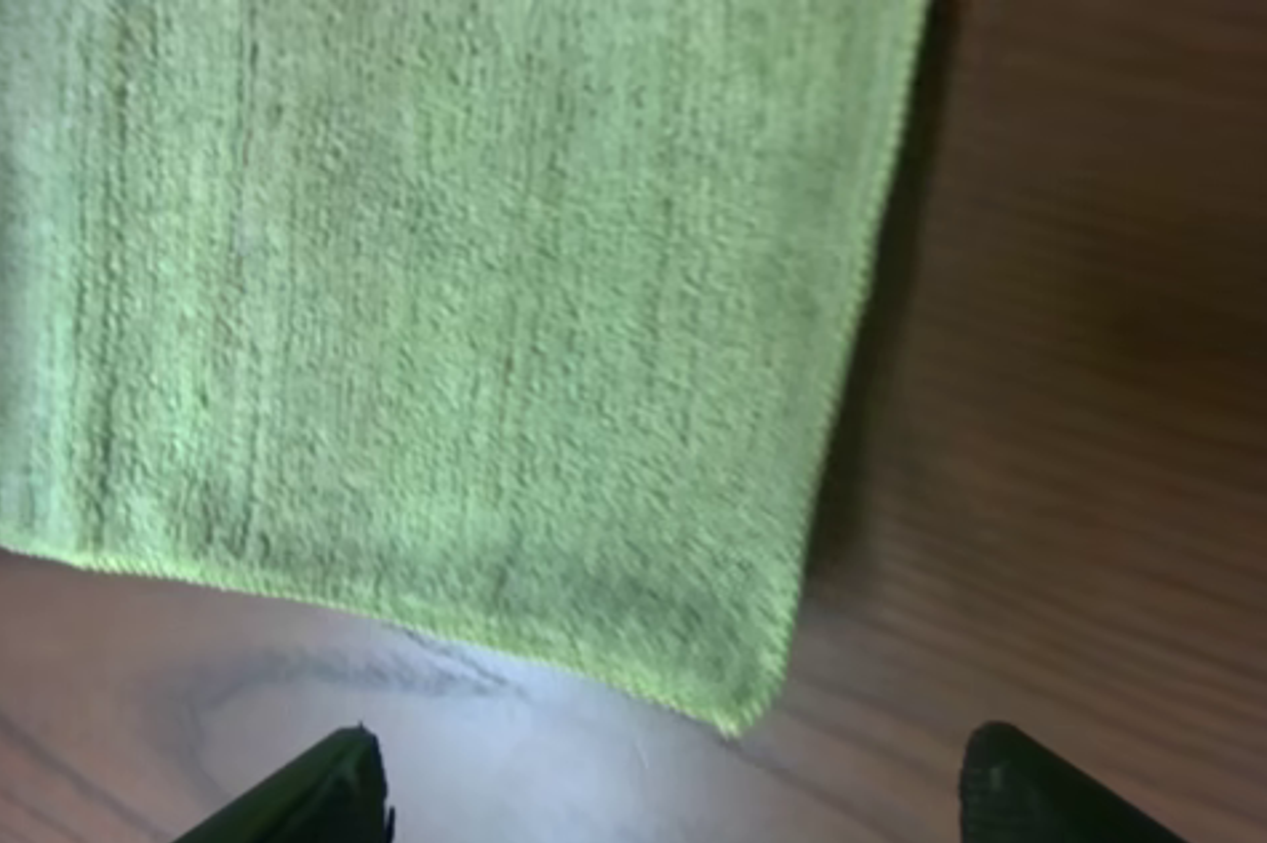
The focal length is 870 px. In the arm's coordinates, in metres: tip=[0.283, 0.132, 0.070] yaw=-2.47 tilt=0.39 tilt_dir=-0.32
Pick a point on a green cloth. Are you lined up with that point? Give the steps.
Green cloth: at (340, 294)
Spot straight below the gripper: (750, 614)
Offset right in the picture ≈ -0.089 m
Offset up in the picture ≈ 0.065 m
Picture right, in the arm's axes = (cos(yaw), sin(yaw)) = (cos(-2.47), sin(-2.47)) = (-0.783, -0.622)
Picture up, in the arm's axes = (-sin(yaw), cos(yaw)) = (0.622, -0.783)
Move = offset right × picture right + offset up × picture up = -0.089 × (-0.783, -0.622) + 0.065 × (0.622, -0.783) = (0.110, 0.004) m
Target = tip + move = (0.283, 0.132) + (0.110, 0.004) = (0.393, 0.136) m
Distance to move = √(0.110² + 0.004²) = 0.110 m
Lined up (within 0.02 m)? 0.110 ≥ 0.02, so no
